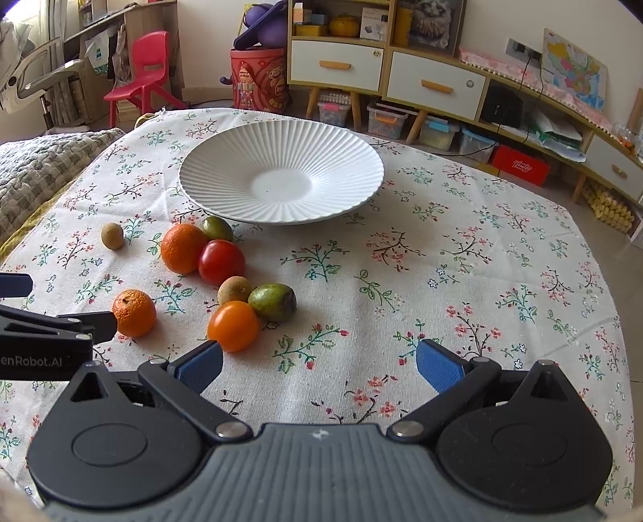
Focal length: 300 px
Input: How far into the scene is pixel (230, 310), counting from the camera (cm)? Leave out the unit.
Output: 18.8
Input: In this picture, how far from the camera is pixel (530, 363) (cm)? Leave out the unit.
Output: 19.9
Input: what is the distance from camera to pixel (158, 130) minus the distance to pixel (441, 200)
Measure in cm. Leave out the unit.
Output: 6.3
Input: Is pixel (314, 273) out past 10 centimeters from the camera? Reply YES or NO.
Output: YES
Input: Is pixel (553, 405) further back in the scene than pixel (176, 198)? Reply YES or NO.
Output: NO
